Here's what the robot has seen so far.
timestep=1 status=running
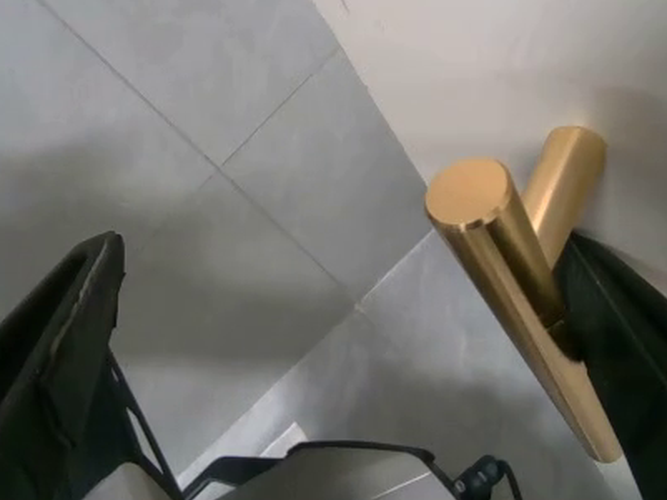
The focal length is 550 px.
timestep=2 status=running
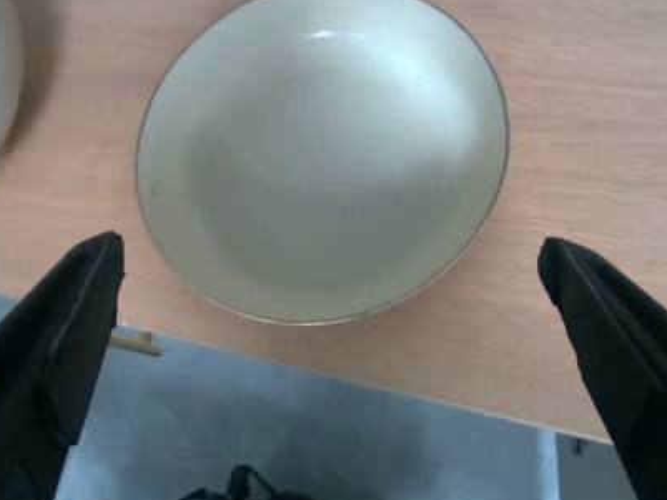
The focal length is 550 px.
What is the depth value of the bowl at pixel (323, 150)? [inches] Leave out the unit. 8.5
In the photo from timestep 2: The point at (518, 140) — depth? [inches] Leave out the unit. 8.3
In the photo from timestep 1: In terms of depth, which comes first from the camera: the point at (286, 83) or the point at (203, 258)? point at (286, 83)
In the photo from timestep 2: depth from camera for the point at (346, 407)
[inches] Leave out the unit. 37.1
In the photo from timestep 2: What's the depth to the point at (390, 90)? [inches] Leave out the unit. 8.7
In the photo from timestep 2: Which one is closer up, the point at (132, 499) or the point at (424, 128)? point at (424, 128)
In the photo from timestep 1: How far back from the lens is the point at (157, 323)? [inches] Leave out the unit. 29.3
